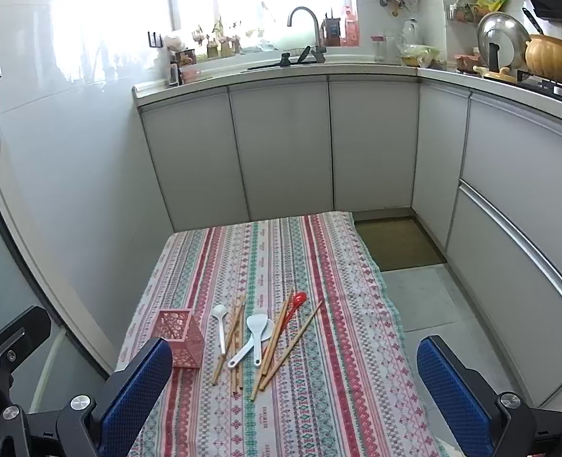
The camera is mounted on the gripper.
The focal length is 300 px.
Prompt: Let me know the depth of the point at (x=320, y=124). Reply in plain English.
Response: The point at (x=320, y=124) is at a depth of 119.9 cm.

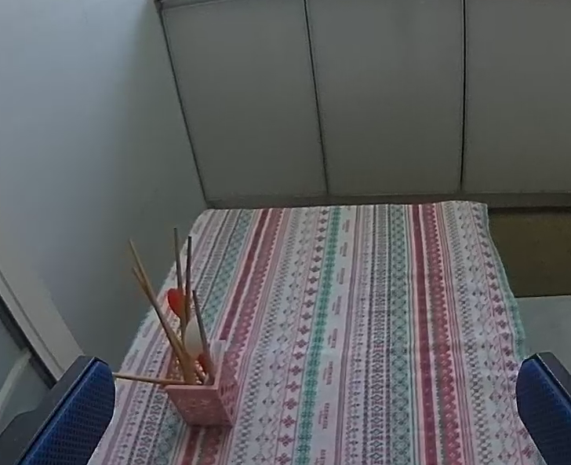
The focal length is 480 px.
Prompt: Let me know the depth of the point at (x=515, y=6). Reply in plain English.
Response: The point at (x=515, y=6) is at a depth of 103.8 cm.

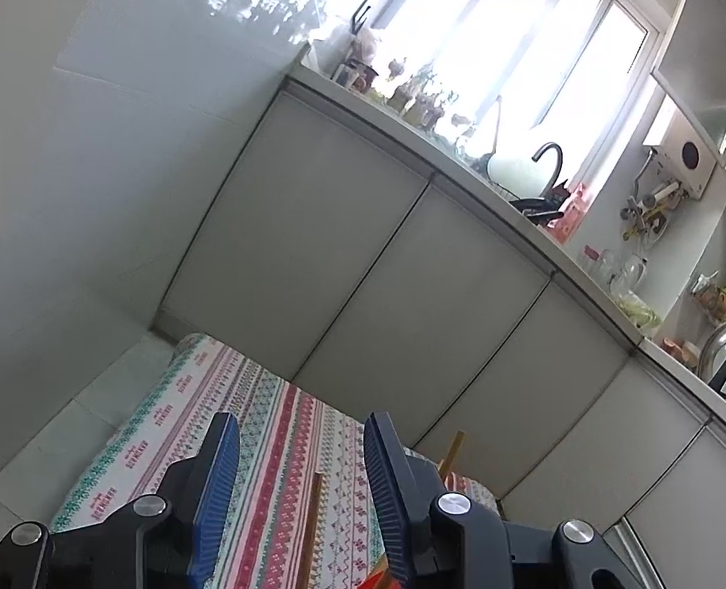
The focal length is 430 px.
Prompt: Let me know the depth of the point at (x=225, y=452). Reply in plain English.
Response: The point at (x=225, y=452) is at a depth of 9.9 cm.

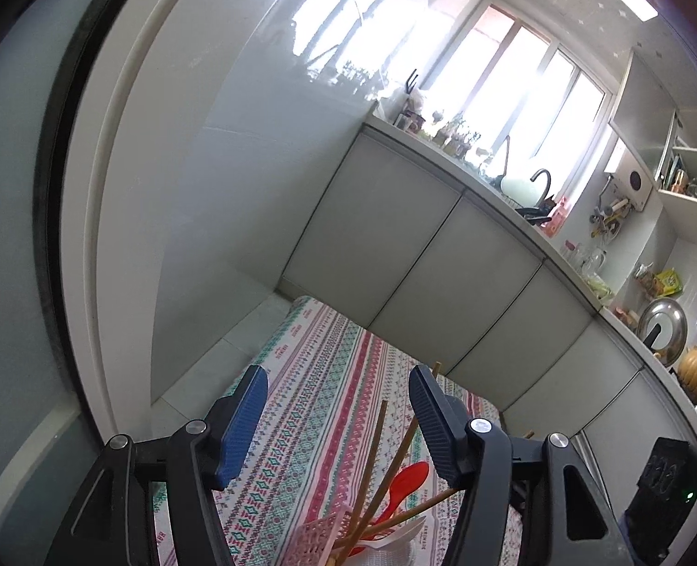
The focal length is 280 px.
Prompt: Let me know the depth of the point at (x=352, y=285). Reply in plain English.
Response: The point at (x=352, y=285) is at a depth of 107.0 cm.

